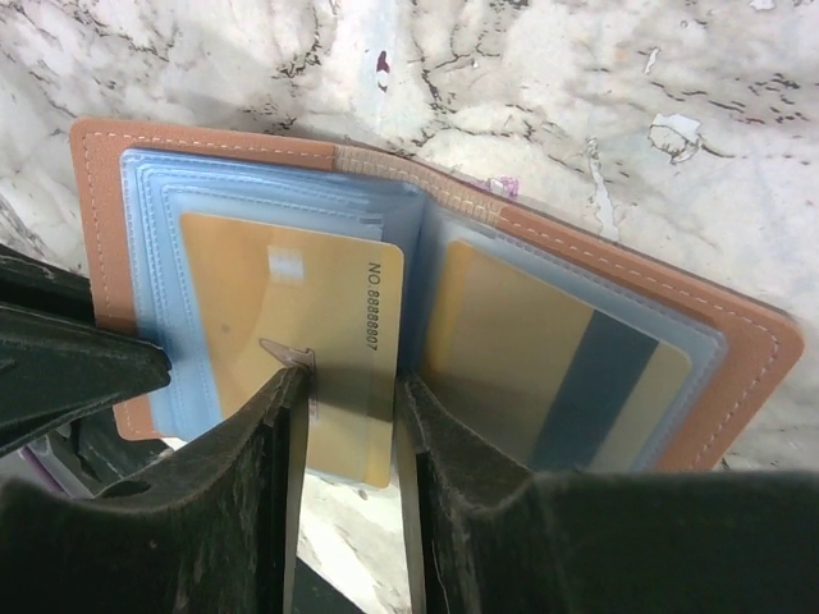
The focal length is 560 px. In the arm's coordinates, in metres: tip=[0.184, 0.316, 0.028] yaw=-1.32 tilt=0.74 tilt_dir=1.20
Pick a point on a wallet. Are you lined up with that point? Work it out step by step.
Wallet: pixel (292, 252)
Where the gripper would land if it went straight down: (349, 380)
Gap right in the picture ~ -0.005 m
Gap up in the picture ~ 0.040 m
Picture right, in the arm's axes = (cos(yaw), sin(yaw)) = (cos(-1.32), sin(-1.32)) = (0.248, -0.969)
Picture up, in the arm's axes = (-sin(yaw), cos(yaw)) = (0.969, 0.248)
Move = gap right * picture right + gap up * picture up = -0.005 * (0.248, -0.969) + 0.040 * (0.969, 0.248) = (0.038, 0.015) m
Goal = tip + move = (0.184, 0.316) + (0.038, 0.015) = (0.222, 0.331) m
Distance to move = sqrt(0.038**2 + 0.015**2) = 0.041 m
Lined up (within 0.02 m)? 0.041 >= 0.02, so no
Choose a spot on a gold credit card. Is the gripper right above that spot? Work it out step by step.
Gold credit card: pixel (300, 288)
Where the gripper would land if it went straight down: (349, 380)
Gap right in the picture ~ -0.005 m
Gap up in the picture ~ 0.030 m
Picture right, in the arm's axes = (cos(yaw), sin(yaw)) = (cos(-1.32), sin(-1.32)) = (0.248, -0.969)
Picture up, in the arm's axes = (-sin(yaw), cos(yaw)) = (0.969, 0.248)
Move = gap right * picture right + gap up * picture up = -0.005 * (0.248, -0.969) + 0.030 * (0.969, 0.248) = (0.028, 0.012) m
Goal = tip + move = (0.184, 0.316) + (0.028, 0.012) = (0.212, 0.328) m
Distance to move = sqrt(0.028**2 + 0.012**2) = 0.030 m
Lined up (within 0.02 m)? 0.030 >= 0.02, so no
